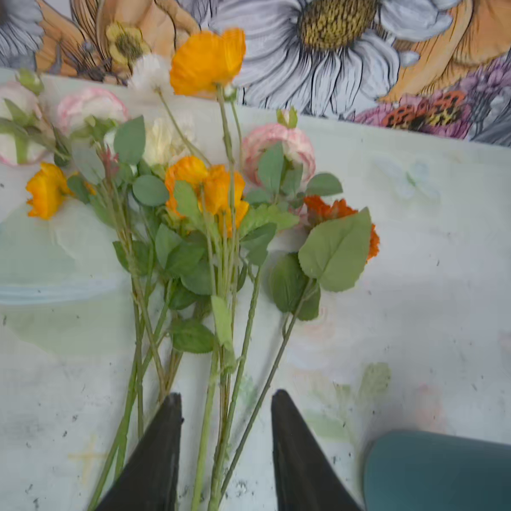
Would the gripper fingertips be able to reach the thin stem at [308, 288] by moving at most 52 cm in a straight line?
yes
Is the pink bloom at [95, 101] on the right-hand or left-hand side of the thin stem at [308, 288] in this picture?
left
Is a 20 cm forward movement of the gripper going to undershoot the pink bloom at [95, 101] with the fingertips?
yes
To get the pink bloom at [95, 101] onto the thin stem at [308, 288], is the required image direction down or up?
down
